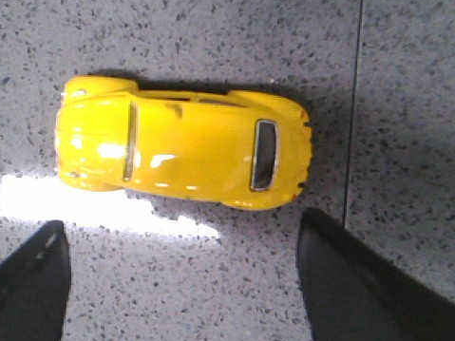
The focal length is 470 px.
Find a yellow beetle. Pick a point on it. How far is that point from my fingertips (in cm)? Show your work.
Where the fingertips would meet: at (191, 250), depth: about 11.7 cm
Yellow beetle: at (234, 149), depth: about 16.9 cm
Forward = object depth - fingertip depth = 16.9 - 11.7 = 5.2 cm
Right of the fingertips: about 1.7 cm
Down from the fingertips: about -2.2 cm
Distance = sqrt(forward^2 + right^2 + down^2) = sqrt(5.2^2 + 1.7^2 + (-2.2)^2) = 5.9 cm
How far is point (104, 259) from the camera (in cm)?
21.0
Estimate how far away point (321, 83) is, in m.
0.20
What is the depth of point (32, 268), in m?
0.09
